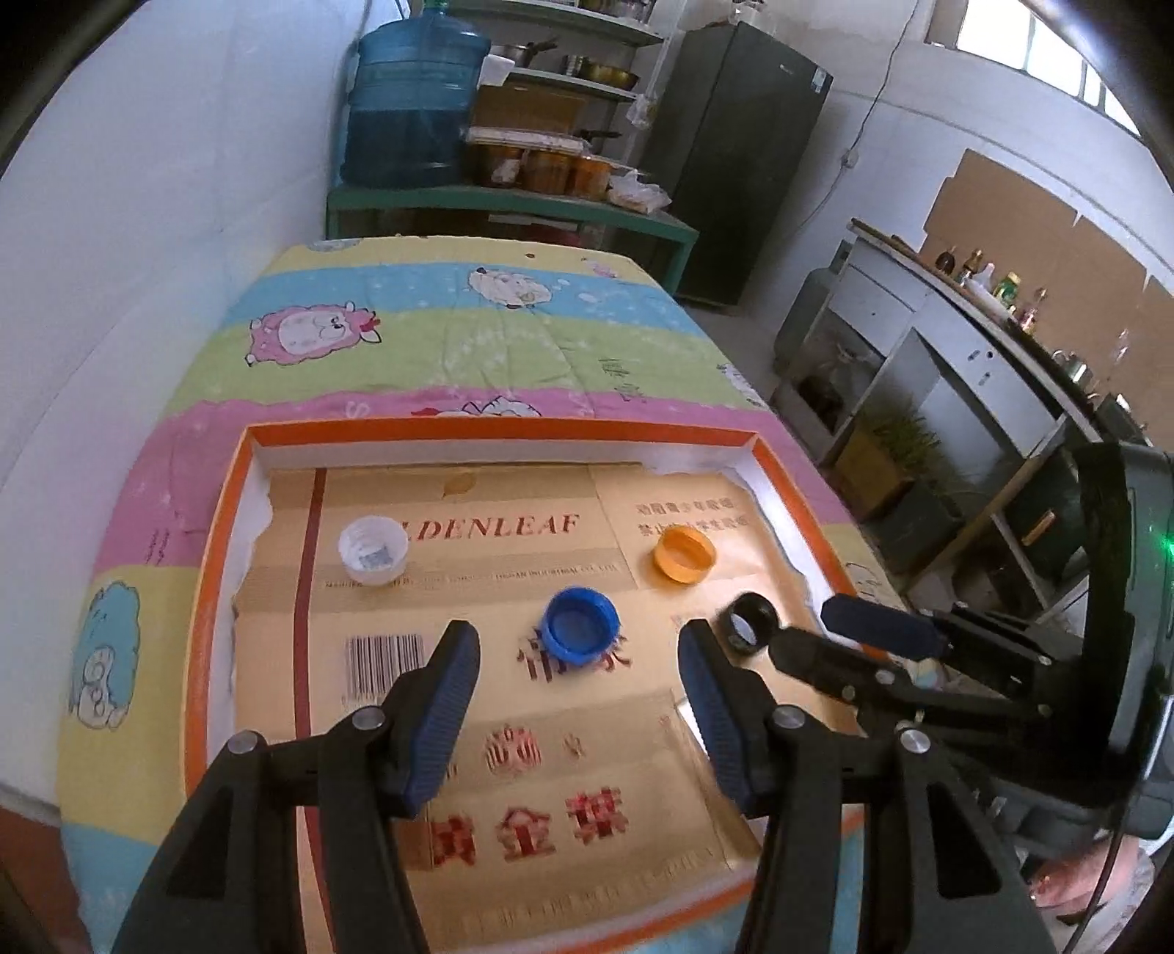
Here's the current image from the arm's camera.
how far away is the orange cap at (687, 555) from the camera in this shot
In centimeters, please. 22.1 centimeters
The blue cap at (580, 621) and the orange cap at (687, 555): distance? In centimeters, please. 7.1 centimeters
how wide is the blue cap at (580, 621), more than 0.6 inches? yep
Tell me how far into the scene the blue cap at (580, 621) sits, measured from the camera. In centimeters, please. 17.9 centimeters
